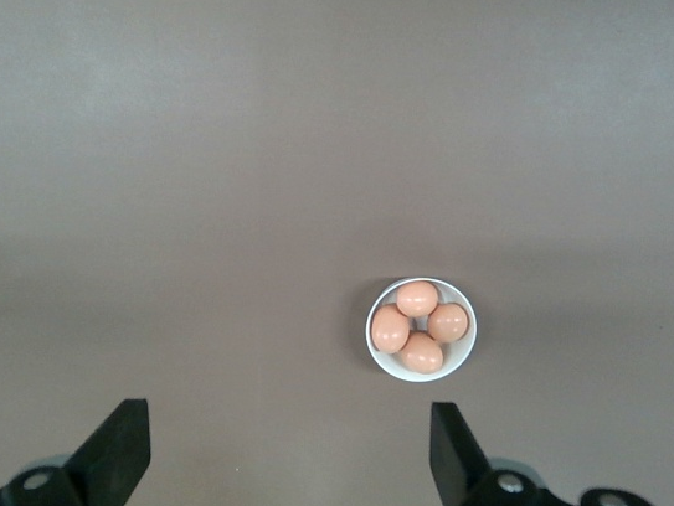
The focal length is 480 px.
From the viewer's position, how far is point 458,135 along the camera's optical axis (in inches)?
20.59

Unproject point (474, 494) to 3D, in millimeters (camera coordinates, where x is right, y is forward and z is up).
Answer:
(30, 106, -52)

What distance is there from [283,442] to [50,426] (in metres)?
0.293

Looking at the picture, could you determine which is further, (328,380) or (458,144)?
(328,380)

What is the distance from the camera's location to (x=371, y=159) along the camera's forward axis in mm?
528

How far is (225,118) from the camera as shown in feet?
1.693

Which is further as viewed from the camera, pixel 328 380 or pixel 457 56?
pixel 328 380

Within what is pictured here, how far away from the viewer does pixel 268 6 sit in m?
0.491

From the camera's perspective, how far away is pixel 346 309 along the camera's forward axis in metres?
0.565

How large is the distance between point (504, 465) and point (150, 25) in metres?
0.659

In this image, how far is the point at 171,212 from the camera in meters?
0.538

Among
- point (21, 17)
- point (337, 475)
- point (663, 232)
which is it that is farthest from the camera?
point (337, 475)

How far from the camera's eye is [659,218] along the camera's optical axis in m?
0.545

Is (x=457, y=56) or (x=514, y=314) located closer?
(x=457, y=56)

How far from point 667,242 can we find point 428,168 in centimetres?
28.8

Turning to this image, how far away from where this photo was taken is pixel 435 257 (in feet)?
1.812

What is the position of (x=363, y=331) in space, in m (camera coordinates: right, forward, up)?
(0.030, 0.571, -0.093)

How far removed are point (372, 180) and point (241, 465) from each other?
391mm

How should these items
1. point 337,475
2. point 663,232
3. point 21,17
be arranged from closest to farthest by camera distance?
point 21,17
point 663,232
point 337,475

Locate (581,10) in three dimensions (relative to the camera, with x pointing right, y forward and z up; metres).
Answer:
(0.256, 0.496, 0.254)

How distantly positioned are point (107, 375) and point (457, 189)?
47.1cm

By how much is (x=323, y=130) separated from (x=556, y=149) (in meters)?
0.257

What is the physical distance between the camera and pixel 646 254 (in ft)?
1.819
